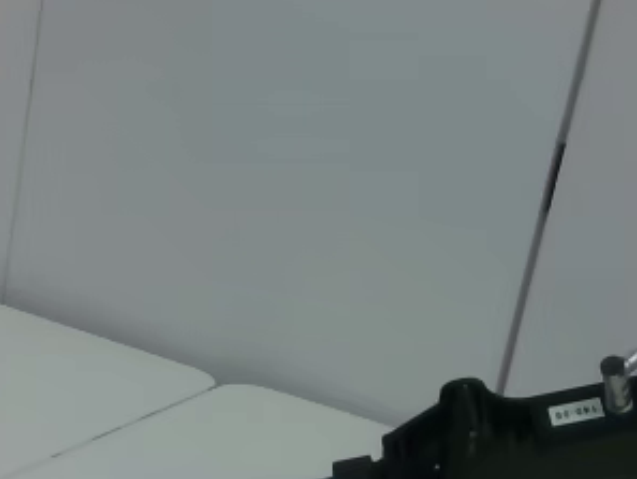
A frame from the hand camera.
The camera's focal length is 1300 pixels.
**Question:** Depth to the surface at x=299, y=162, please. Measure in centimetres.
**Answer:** 87.8 cm

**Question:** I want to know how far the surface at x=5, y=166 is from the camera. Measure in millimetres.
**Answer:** 964 mm

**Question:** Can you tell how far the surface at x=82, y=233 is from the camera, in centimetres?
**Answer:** 94.5 cm

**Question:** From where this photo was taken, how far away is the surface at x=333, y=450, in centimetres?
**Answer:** 79.2 cm

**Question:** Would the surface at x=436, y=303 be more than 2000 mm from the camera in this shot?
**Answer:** No

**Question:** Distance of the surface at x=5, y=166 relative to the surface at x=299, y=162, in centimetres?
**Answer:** 23.6 cm

